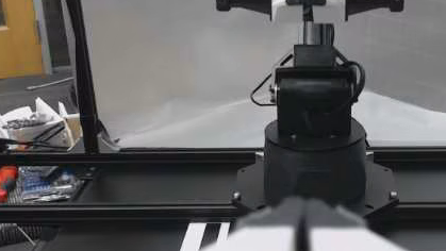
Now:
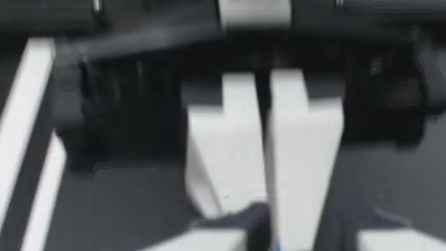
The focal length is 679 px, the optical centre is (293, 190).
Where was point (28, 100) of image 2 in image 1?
[194, 233]
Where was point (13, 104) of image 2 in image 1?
[184, 235]
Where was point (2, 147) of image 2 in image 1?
out of view
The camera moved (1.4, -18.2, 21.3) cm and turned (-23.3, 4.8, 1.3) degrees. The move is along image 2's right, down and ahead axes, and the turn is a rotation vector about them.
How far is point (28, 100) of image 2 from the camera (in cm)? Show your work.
Same point in image 1: (194, 233)
Lens distortion: small
With the camera's turn undone = (194, 233) rotated by (23.3, -4.8, -1.3) degrees = (124, -51)
Shift in y = -51 - 100 = -151 px
Pixels from centre = -51 - 190 = -241 px
Depth = (focal length · move down - pixels from centre · move ahead) / shift = (679 · (-18.2) - (-241) · 21.3) / (-151) = (-12357.8 - (-5133.3)) / (-151) = -7224.5 / (-151) = 47.8 cm
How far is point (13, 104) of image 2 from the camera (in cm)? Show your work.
Same point in image 1: (184, 235)
Lens distortion: small
With the camera's turn undone = (184, 235) rotated by (23.3, -4.8, -1.3) degrees = (114, -49)
Shift in y = -49 - 104 = -153 px
Pixels from centre = -49 - 190 = -239 px
Depth = (focal length · move down - pixels from centre · move ahead) / shift = (679 · (-18.2) - (-239) · 21.3) / (-153) = (-12357.8 - (-5090.7)) / (-153) = -7267.1 / (-153) = 47.5 cm
